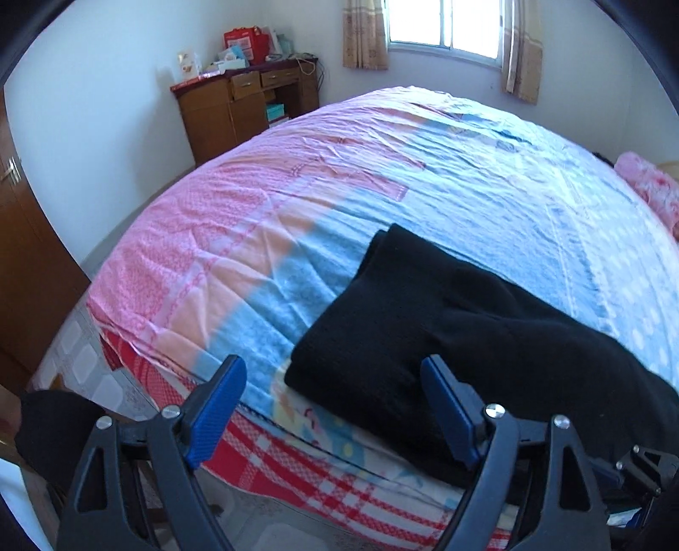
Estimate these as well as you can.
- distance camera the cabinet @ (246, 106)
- 130.8 centimetres.
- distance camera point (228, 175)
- 30.5 centimetres.
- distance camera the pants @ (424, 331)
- 13.0 centimetres.
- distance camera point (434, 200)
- 26.8 centimetres.
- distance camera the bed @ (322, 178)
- 28.2 centimetres.
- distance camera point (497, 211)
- 26.6 centimetres.
